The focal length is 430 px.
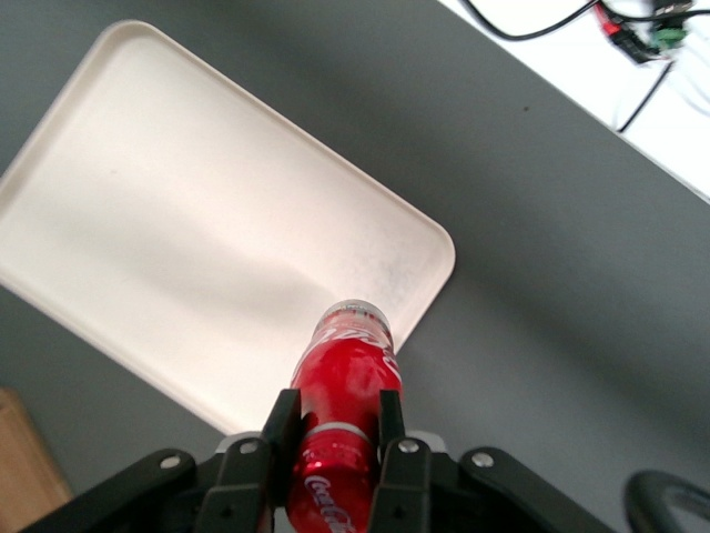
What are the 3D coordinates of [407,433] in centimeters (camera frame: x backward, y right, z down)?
(-12.5, 1.4, 4.9)

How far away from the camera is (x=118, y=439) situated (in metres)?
0.40

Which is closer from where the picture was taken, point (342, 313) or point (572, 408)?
point (342, 313)

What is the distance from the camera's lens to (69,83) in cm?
38.9

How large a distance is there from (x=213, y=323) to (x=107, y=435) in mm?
147

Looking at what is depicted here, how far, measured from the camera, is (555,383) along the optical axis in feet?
1.35

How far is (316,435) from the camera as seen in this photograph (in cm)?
13.0

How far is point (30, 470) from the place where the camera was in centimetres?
37.1

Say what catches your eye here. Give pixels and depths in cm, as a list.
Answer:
- small red coke bottle [345, 378]: 16.1 cm

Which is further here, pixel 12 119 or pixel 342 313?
pixel 12 119

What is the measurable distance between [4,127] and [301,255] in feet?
0.97

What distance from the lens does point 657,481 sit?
17.19 inches

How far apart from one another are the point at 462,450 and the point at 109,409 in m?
0.34

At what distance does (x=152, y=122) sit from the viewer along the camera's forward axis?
0.39 metres

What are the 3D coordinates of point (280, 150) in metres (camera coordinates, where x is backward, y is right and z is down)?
(-0.399, -0.075, -0.109)

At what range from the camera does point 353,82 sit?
1.315ft

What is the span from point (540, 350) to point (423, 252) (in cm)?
14.9
